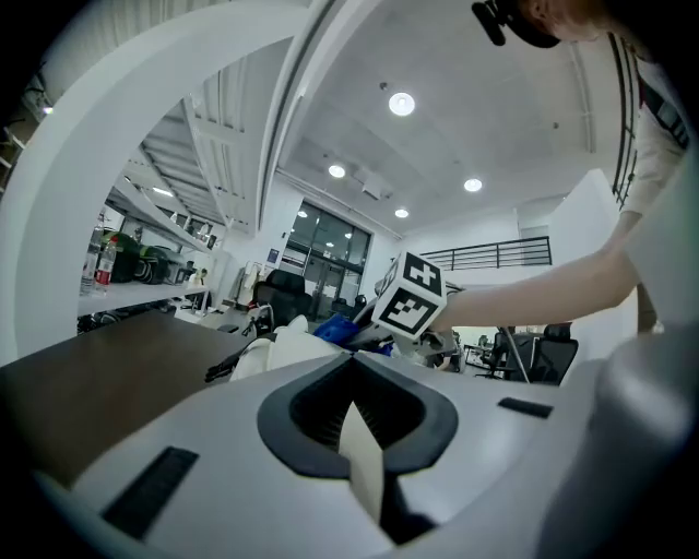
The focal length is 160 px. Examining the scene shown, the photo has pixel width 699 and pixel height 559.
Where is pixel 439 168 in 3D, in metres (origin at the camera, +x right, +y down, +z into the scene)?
(2.941, -3.425, 4.428)

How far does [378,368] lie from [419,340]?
0.178 metres

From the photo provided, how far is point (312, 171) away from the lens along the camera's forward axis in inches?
221.81

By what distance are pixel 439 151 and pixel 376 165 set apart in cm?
212.5

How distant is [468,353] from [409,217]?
19.038 ft

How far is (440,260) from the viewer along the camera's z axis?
18.038 feet

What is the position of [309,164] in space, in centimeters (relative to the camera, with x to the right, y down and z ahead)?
(-149.8, -412.6, 544.5)

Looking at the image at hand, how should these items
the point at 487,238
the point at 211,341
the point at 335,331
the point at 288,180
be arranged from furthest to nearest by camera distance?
the point at 288,180 > the point at 487,238 > the point at 211,341 > the point at 335,331

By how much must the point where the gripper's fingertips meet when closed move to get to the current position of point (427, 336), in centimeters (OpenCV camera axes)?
(11.2, 4.4, 11.8)

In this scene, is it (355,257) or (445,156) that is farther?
(355,257)

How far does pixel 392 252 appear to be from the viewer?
24.796ft

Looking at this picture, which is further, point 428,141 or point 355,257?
point 355,257

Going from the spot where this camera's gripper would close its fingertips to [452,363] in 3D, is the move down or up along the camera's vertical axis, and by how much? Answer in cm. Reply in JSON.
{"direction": "down", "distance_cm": 155.3}

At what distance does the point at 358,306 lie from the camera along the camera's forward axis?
8.811 feet

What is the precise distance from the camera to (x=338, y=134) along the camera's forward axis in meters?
4.204

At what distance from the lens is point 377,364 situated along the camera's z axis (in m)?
0.093

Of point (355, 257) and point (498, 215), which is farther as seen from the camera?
point (355, 257)

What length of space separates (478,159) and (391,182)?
3072mm

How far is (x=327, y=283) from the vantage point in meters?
6.307

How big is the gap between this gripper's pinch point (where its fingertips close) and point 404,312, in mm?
84

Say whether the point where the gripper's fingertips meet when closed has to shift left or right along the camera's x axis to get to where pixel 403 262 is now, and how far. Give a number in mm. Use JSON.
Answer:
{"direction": "right", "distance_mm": 55}

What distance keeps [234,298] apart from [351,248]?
4785 millimetres

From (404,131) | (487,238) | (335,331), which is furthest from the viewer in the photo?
(487,238)

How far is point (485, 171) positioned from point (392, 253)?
4.944m

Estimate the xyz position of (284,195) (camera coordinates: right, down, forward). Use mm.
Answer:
(-2315, -2772, 5328)

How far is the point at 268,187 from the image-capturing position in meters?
2.636

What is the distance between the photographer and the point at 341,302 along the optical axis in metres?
4.655
